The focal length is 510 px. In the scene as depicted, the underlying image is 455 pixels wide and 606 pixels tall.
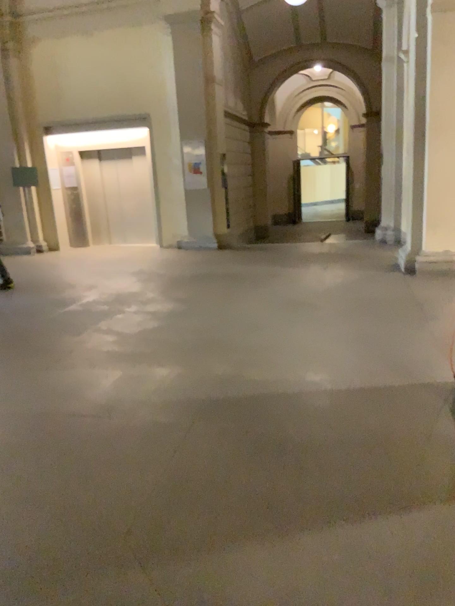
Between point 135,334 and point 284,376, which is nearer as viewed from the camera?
point 284,376

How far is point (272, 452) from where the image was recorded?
2.66 m

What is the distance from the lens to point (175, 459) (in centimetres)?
266

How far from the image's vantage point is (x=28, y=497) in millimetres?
2396

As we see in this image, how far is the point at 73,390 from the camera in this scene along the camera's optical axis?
11.8 feet

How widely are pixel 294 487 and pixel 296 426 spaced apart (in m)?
0.59

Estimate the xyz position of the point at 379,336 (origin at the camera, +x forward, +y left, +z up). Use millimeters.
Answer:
(4344, -1309, -342)

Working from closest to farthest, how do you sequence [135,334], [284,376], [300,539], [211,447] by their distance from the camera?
[300,539]
[211,447]
[284,376]
[135,334]

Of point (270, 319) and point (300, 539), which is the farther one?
point (270, 319)

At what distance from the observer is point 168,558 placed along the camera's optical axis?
197 centimetres

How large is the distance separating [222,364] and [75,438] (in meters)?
1.34

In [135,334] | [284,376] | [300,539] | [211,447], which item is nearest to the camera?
[300,539]

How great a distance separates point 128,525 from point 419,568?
1.17 meters

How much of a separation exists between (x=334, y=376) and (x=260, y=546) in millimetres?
1770

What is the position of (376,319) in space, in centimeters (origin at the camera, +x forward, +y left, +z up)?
(475, -141, -22)

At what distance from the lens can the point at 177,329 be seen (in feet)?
15.9

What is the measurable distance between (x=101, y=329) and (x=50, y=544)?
9.93ft

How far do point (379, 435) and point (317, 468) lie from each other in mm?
480

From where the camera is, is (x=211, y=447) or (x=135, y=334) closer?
(x=211, y=447)

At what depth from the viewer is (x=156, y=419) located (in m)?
3.12

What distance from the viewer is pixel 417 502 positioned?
220 centimetres

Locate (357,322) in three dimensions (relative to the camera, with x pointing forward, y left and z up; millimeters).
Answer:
(4730, -1226, -239)

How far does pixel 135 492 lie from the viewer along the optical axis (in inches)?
94.2
